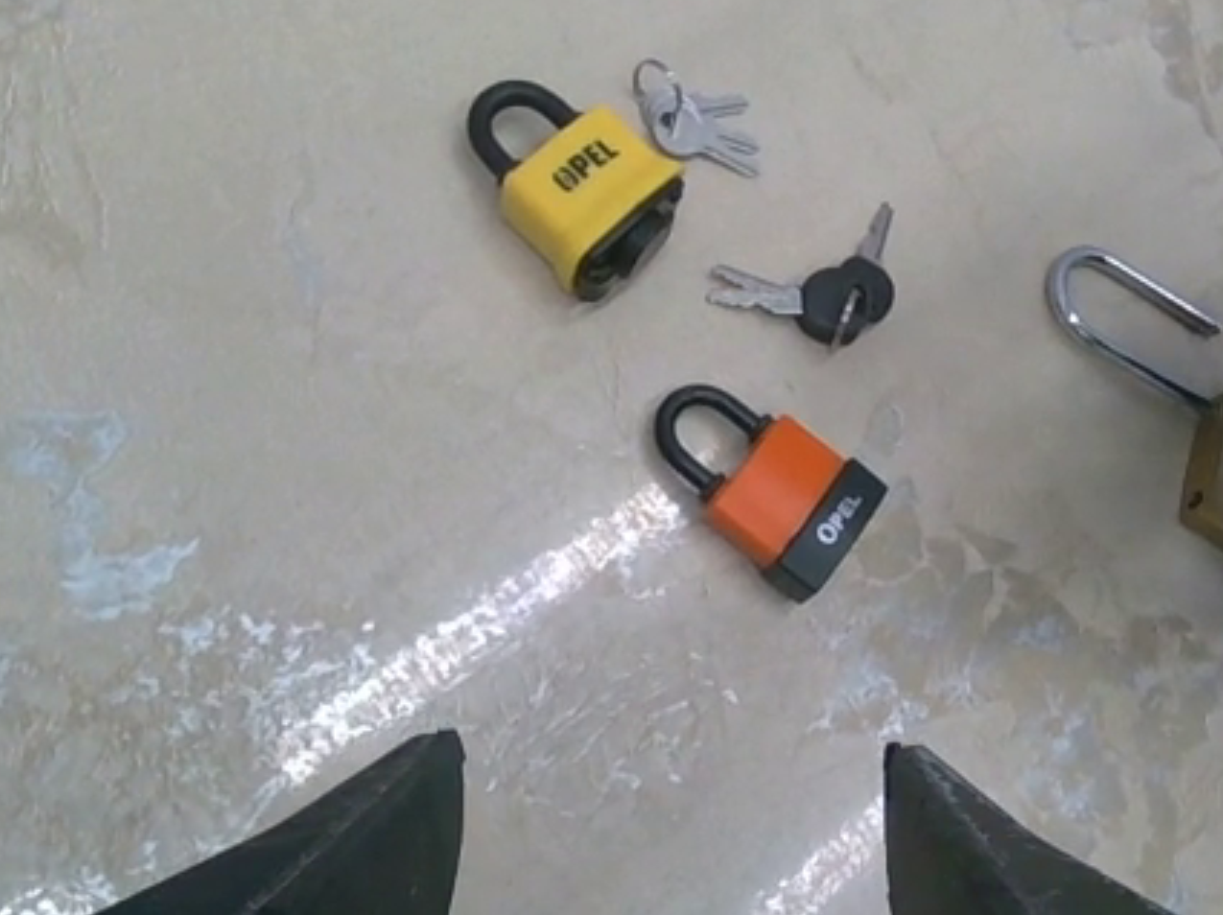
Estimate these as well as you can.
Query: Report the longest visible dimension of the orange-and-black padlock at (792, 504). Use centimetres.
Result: That's around 7.1 centimetres.
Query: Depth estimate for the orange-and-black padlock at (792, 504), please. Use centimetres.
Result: I'd estimate 33.8 centimetres.
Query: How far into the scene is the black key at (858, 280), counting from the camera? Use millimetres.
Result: Its depth is about 377 millimetres.
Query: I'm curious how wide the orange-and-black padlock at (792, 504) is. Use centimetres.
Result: 4.2 centimetres or so.
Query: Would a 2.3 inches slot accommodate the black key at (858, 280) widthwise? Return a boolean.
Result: true
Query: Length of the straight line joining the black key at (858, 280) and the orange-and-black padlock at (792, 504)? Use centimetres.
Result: Just about 9.1 centimetres.
